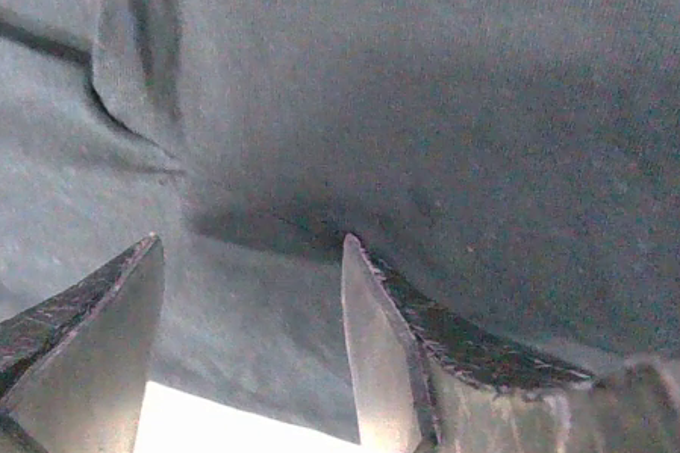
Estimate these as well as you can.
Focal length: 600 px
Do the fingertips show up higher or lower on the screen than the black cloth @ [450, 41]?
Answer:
lower
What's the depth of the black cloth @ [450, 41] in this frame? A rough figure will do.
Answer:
~12 cm
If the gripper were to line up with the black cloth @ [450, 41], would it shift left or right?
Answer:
right
